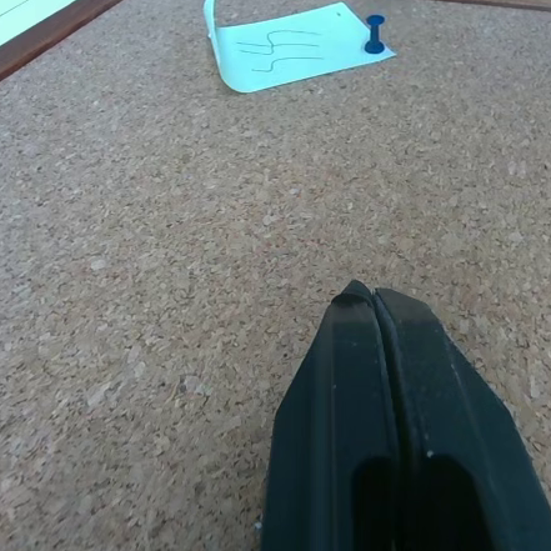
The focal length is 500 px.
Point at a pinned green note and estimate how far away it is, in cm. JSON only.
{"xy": [279, 51], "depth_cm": 18.8}
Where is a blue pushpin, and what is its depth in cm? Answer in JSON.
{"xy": [374, 46], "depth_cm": 18.5}
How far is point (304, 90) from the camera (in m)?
0.170
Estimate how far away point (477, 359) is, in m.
0.100
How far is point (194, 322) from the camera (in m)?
0.109
